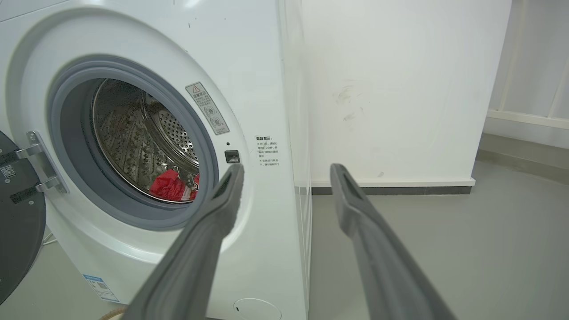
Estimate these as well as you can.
Question: Which would the camera see as farther away: pixel column 42, row 58 or pixel column 355, row 22?
Answer: Pixel column 355, row 22

Question: Which would the camera see as farther away: pixel column 126, row 231 or pixel column 484, row 103?
Answer: Pixel column 484, row 103

Question: What's the camera's distance to pixel column 401, row 18? Report lengths in inches.
Answer: 27.6 in

Question: Can you tell if pixel column 318, row 32 is more than 74 in away from the camera? True or false?
Answer: False

Question: how far is pixel column 401, row 18 from pixel column 126, row 231 in real life
Report lengths in inches.
Answer: 38.8 in

Question: what depth is pixel column 132, row 124 at
Report lengths in inches.
Answer: 27.7 in

